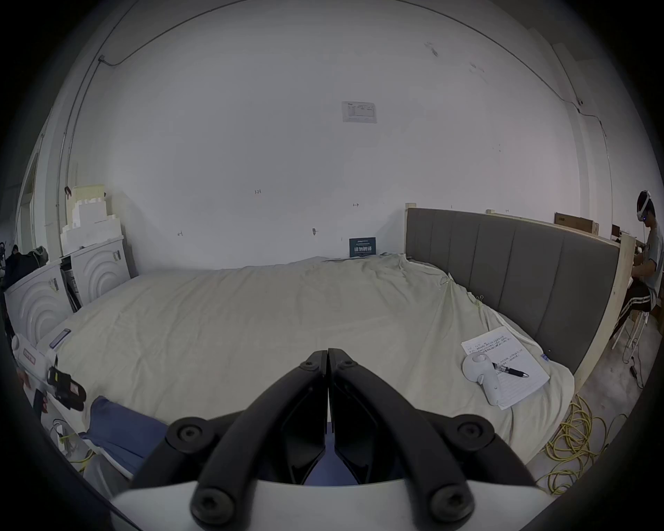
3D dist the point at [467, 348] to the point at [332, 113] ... 138 cm
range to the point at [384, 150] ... 112 cm
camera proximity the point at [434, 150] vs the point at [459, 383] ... The point at [459, 383]
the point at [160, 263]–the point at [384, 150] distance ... 186 cm
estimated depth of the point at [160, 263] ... 118 cm
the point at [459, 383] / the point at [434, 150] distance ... 142 cm
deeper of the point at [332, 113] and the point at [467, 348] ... The point at [332, 113]
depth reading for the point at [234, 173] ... 108 cm
